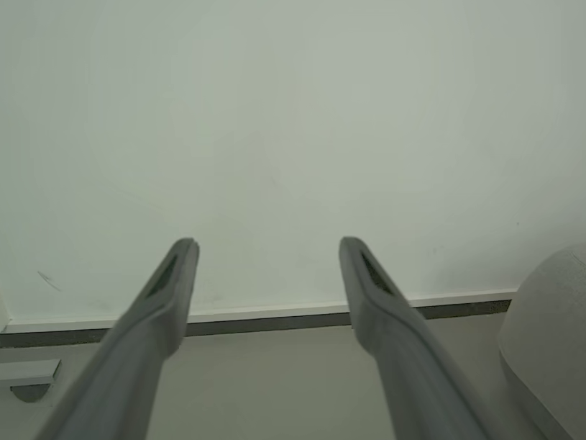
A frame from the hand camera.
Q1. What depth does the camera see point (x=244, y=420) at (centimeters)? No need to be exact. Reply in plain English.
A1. The camera is separated from point (x=244, y=420) by 62 centimeters.

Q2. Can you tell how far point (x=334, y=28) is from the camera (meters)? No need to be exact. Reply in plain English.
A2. Looking through the camera, point (x=334, y=28) is about 0.58 meters away.

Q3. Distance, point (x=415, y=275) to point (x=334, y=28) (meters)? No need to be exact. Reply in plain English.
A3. The distance of point (x=415, y=275) from point (x=334, y=28) is about 0.55 meters.

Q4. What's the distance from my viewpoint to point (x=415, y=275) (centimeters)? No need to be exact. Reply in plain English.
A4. Relative to the camera, point (x=415, y=275) sits at a depth of 83 centimeters.

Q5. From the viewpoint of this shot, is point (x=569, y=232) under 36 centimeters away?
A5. No.

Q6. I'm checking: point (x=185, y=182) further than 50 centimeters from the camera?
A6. Yes.

